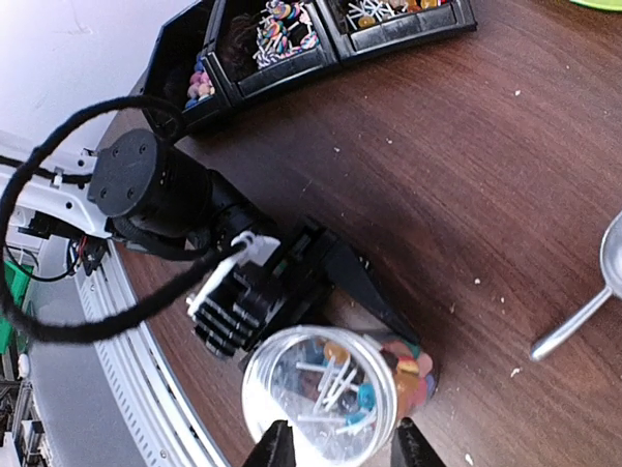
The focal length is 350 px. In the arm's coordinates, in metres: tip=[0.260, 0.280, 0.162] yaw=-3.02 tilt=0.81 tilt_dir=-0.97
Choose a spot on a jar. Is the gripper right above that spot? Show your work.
Jar: at (334, 382)
Spot straight below the gripper: (380, 413)
Error right in the image ≈ -0.021 m
Error up in the image ≈ 0.012 m
Image right, in the arm's axes = (cos(yaw), sin(yaw)) = (cos(-3.02), sin(-3.02)) = (-0.993, -0.121)
Image up, in the arm's axes = (-sin(yaw), cos(yaw)) = (0.121, -0.993)
Move = error right × image right + error up × image up = -0.021 × (-0.993, -0.121) + 0.012 × (0.121, -0.993) = (0.022, -0.009) m
Target = tip + move = (0.260, 0.280) + (0.022, -0.009) = (0.282, 0.271) m
Distance to move = √(0.022² + (-0.009)²) = 0.024 m
Lined up (within 0.02 m)? 0.024 ≥ 0.02, so no
